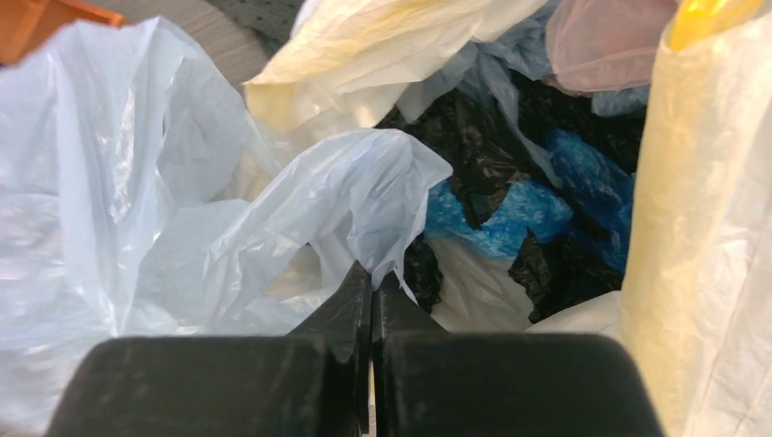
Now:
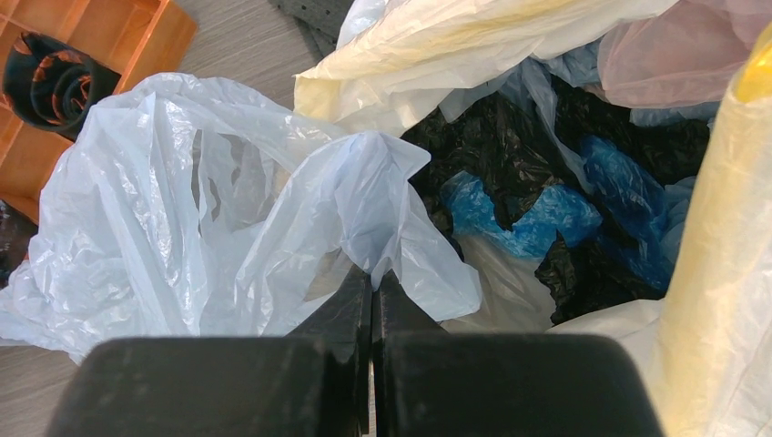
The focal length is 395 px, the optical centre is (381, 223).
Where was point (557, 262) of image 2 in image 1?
[530, 259]
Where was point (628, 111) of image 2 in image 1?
[589, 102]
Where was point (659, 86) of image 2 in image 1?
[610, 67]
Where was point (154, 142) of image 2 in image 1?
[86, 158]
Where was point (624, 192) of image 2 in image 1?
[591, 183]
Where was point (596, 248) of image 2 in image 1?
[570, 242]
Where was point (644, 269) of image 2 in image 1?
[618, 261]
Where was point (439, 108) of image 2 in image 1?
[397, 109]
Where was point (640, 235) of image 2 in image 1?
[611, 226]
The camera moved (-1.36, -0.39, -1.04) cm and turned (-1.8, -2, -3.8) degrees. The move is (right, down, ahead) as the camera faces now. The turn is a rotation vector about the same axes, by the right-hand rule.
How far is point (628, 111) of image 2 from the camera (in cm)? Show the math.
In image 1: (589, 102)
Lens distortion: small
With the camera's turn undone = (589, 102) rotated by (1.8, 2, 3.8) degrees = (617, 101)
Disparity in x = 617 − 628 = -11 px
Pixels from centre = 617 − 381 = 236 px
Depth = (focal length × move right − pixels from centre × move ahead) ÷ disparity = (395 × (-1.36) − 236 × (-1.04)) ÷ (-11) = (-537.2 − (-245.44)) ÷ (-11) = -291.76 ÷ (-11) = 26.5 cm
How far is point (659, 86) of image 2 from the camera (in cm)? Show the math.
In image 1: (610, 67)
Lens distortion: small
With the camera's turn undone = (610, 67) rotated by (1.8, 2, 3.8) degrees = (643, 65)
Disparity in y = 65 − 86 = -21 px
Pixels from centre = 65 − 223 = -158 px
Depth = (focal length × move down − pixels from centre × move ahead) ÷ disparity = (395 × (-0.39) − (-158) × (-1.04)) ÷ (-21) = (-154.05 − 164.32) ÷ (-21) = -318.37 ÷ (-21) = 15.2 cm
